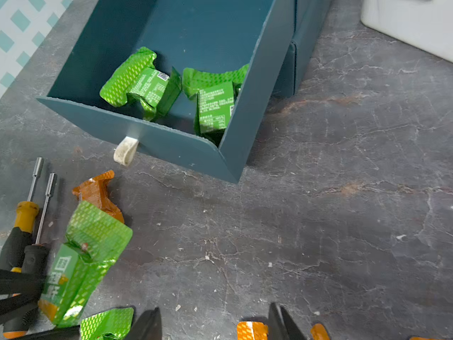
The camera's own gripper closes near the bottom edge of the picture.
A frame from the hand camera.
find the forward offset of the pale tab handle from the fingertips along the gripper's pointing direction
12.6 cm
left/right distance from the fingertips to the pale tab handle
left: 7.2 cm
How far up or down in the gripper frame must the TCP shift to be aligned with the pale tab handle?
up: 2.7 cm
